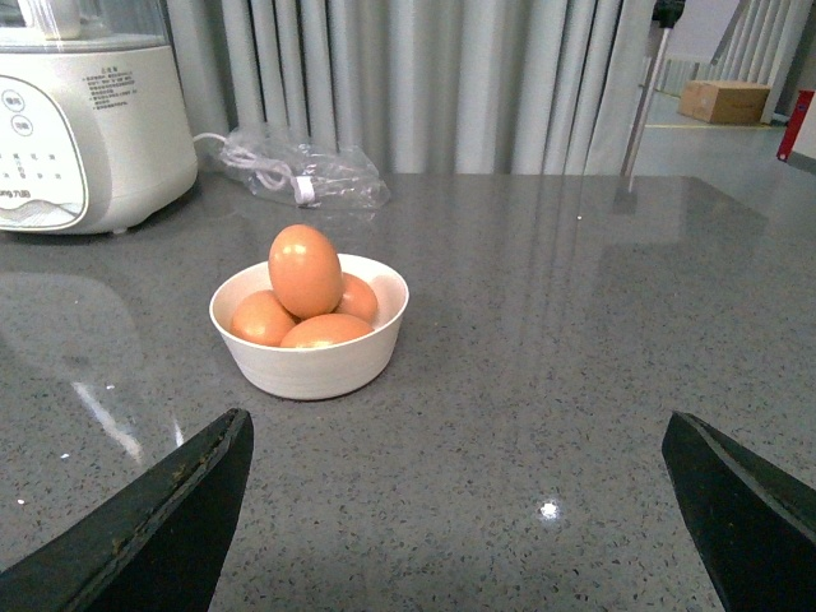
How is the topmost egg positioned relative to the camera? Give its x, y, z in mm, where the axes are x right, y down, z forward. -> (-60, -27, 291)
